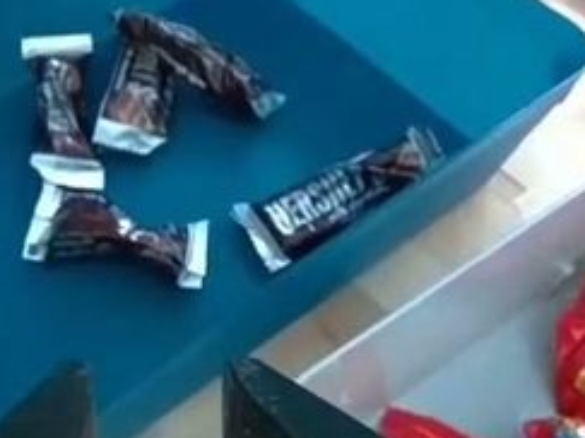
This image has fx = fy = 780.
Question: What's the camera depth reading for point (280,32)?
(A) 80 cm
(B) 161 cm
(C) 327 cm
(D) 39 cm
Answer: (D) 39 cm

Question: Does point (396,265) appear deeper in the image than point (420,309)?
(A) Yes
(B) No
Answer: (A) Yes

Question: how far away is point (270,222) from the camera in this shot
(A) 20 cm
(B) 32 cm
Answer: (B) 32 cm

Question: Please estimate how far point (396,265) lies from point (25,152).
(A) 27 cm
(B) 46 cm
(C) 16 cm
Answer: (C) 16 cm

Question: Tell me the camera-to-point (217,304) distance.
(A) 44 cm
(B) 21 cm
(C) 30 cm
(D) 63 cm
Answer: (C) 30 cm

